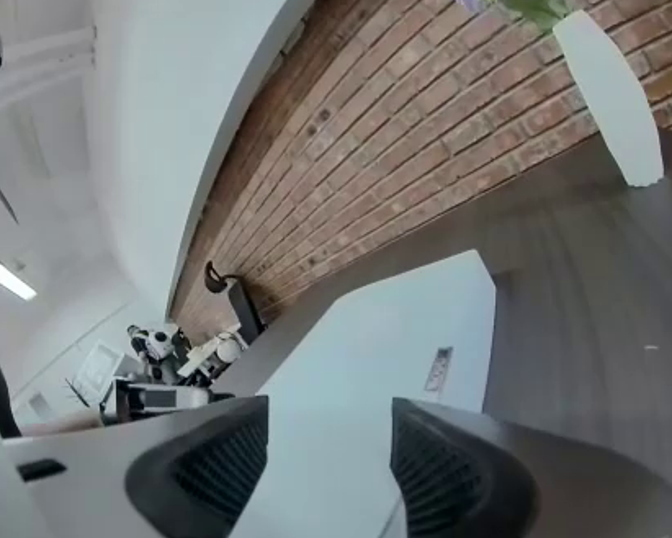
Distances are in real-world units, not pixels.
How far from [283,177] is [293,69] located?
388mm

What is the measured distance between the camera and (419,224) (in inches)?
29.15

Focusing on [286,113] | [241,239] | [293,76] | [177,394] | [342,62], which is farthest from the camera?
[241,239]

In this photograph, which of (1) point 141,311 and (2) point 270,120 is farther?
(1) point 141,311

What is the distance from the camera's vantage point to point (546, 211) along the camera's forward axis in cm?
33.1

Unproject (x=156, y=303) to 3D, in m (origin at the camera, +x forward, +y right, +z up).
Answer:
(3.222, -2.745, -0.510)

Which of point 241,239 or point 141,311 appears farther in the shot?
point 141,311

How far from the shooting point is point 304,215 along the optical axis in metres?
0.972

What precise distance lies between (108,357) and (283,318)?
0.714 metres

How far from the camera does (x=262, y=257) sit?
129.6cm

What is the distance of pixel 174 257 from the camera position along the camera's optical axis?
1.657 metres

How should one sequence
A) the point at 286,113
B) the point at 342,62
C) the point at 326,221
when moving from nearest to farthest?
1. the point at 342,62
2. the point at 286,113
3. the point at 326,221

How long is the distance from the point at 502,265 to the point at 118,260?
501.1cm

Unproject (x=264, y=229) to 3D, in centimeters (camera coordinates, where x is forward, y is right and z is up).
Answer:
(116.0, -34.7, 19.2)

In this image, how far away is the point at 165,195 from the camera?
123.2 centimetres

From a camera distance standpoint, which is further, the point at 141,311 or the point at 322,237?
the point at 141,311

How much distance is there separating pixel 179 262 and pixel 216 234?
2.095 ft

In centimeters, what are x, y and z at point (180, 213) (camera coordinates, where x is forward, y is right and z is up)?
(123.5, -87.3, 32.2)

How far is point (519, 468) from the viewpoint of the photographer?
0.039 meters

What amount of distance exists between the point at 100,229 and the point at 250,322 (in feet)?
12.370

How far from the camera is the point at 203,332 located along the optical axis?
2.861 meters

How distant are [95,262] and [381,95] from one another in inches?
211.72

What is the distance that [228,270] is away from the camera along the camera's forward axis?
1603mm
